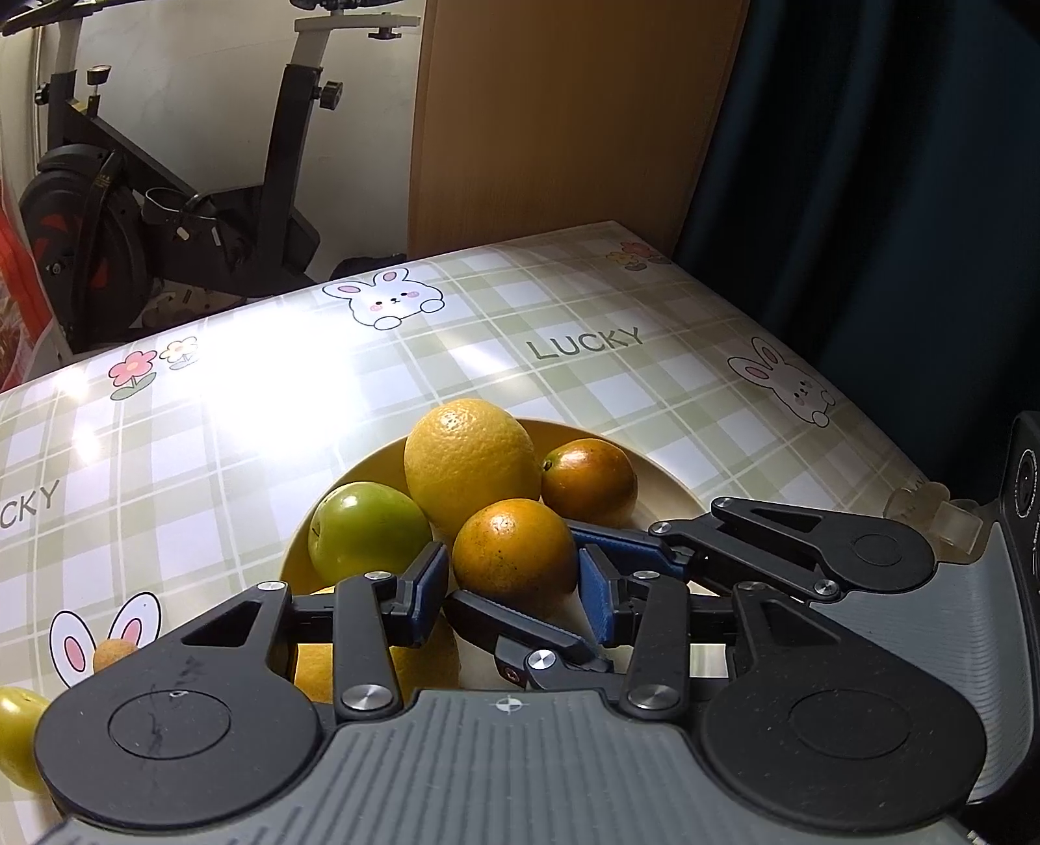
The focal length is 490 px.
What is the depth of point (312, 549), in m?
0.17
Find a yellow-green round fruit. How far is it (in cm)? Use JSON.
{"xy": [467, 453], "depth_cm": 18.6}
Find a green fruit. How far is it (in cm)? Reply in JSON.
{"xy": [366, 526], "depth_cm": 16.9}
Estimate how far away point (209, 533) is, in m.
0.20
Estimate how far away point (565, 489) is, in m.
0.20
